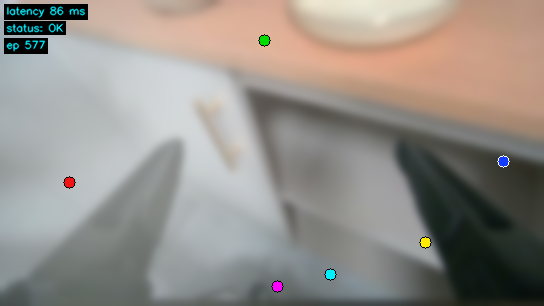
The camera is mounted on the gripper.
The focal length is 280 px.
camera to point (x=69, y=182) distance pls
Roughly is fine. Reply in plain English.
In this image, the depth of point (x=69, y=182) is roughly 0.62 m.
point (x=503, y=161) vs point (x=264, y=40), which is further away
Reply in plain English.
Given point (x=503, y=161) and point (x=264, y=40), the farther one from the lens is point (x=503, y=161).
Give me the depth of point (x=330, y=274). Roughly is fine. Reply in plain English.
The range from the camera to point (x=330, y=274) is 0.84 m.
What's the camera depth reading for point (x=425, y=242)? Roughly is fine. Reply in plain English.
The distance from the camera to point (x=425, y=242) is 0.45 m.
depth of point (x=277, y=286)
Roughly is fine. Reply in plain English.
Point (x=277, y=286) lies at roughly 0.85 m from the camera.
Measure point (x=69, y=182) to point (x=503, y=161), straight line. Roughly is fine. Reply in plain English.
distance from point (x=69, y=182) to point (x=503, y=161) is roughly 0.88 m
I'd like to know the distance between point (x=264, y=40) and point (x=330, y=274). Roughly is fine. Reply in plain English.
The direct distance between point (x=264, y=40) and point (x=330, y=274) works out to 0.78 m.
